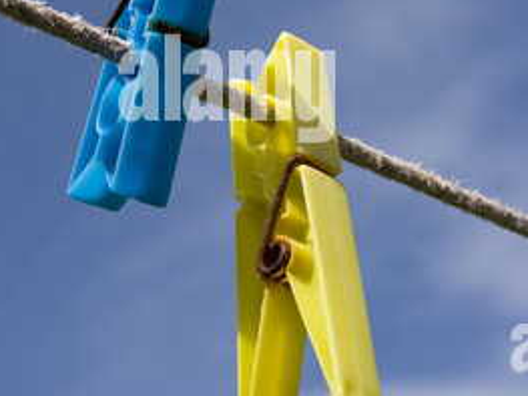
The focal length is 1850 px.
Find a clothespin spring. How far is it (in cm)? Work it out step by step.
Pixel: (280, 246)
Endpoints: (268, 278), (298, 155)
Size in pixels = sqrt((298 - 268)**2 + (278 - 155)**2) = 127 px
Physical size ~ 2.1 cm
Distance = focal length * physical size / size in pixels = 1850 * 2.1 / 127 = 30.6 cm
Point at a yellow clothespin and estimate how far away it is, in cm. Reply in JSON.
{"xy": [296, 260], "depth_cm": 30.6}
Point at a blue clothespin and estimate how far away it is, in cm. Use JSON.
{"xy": [169, 3], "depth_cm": 29.8}
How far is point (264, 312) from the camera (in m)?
0.31
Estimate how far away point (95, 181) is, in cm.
32.6
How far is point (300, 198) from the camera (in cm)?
31.4
